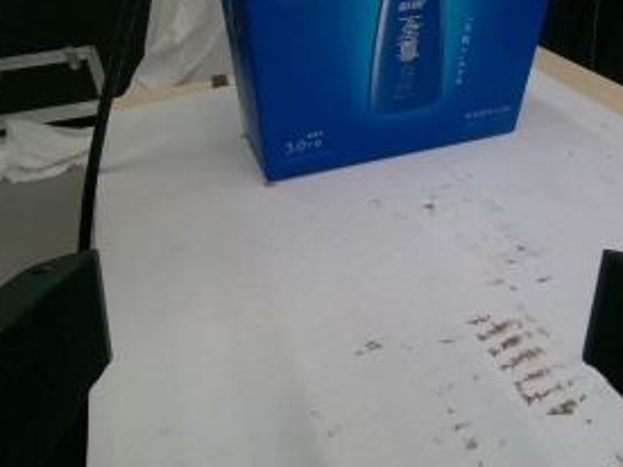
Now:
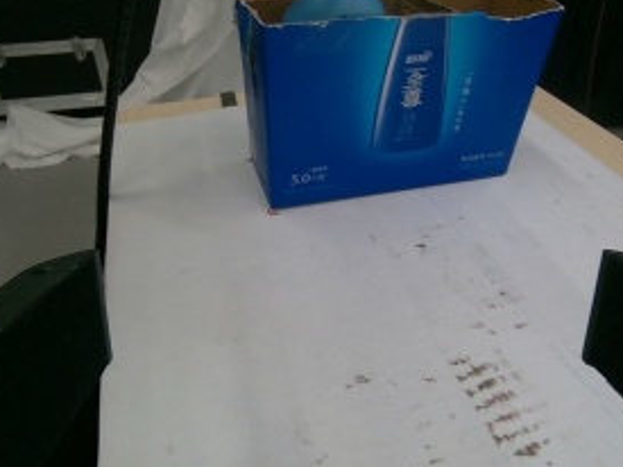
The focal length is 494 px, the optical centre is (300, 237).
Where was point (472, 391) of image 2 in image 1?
[495, 349]
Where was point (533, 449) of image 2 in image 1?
[569, 407]
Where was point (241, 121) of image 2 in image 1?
[232, 98]
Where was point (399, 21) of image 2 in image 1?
out of view
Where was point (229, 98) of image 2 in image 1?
[221, 80]
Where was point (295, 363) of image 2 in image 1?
[300, 334]
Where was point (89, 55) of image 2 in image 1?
[83, 63]
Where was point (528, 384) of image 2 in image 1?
[557, 339]
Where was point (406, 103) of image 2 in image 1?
[403, 56]
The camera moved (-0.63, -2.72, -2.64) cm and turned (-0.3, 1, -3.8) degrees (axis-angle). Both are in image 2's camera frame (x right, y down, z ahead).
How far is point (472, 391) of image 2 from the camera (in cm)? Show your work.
Same point in image 1: (495, 349)
Lens distortion: small
With the camera's turn undone = (495, 349) rotated by (0.3, -1, 3.8) degrees = (477, 358)
Parallax in y = 358 - 391 = -33 px
Pixels from centre = 358 - 237 = 121 px
Depth = (focal length × move down - pixels from centre × move ahead) / parallax = (494 × (-2.72) - 121 × (-2.64)) / (-33) = (-1343.68 - (-319.44)) / (-33) = -1024.24 / (-33) = 31.0 cm
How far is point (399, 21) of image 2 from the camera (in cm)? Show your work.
Same point in image 1: out of view, so can't triangulate
Depth by eye ≈ 36.5 cm
